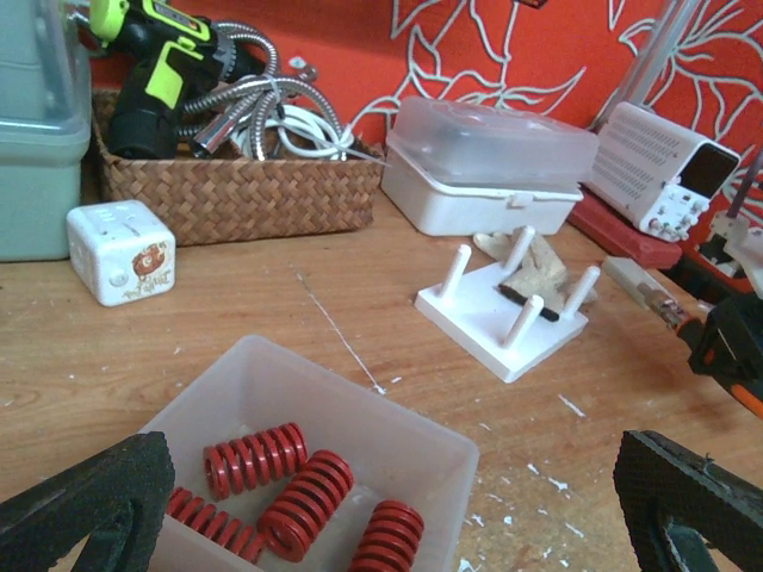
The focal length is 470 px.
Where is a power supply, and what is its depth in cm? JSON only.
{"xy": [668, 173], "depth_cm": 64.5}
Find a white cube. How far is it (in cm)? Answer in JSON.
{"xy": [119, 252], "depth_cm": 32.3}
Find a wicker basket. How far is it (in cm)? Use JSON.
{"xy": [239, 191], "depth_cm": 41.6}
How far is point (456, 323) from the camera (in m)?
0.428
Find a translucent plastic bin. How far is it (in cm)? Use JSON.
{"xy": [394, 411], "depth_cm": 25.3}
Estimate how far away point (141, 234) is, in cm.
33.6
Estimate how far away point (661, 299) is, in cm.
57.6
